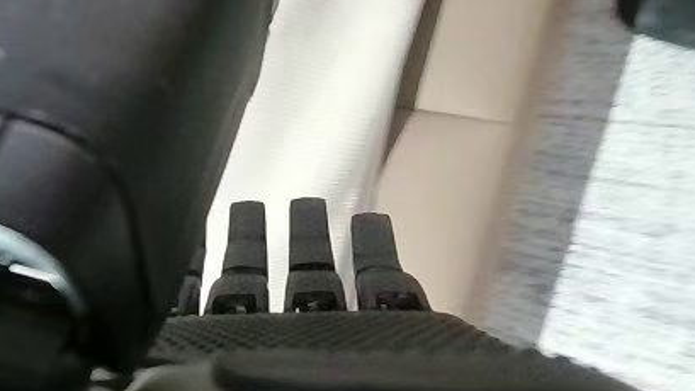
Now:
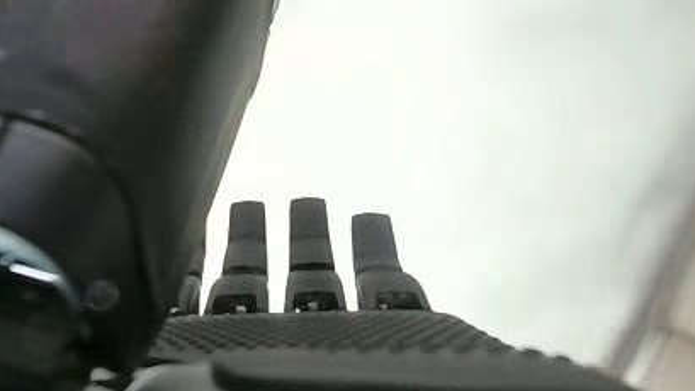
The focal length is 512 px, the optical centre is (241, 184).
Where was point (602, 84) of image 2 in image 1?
[268, 158]
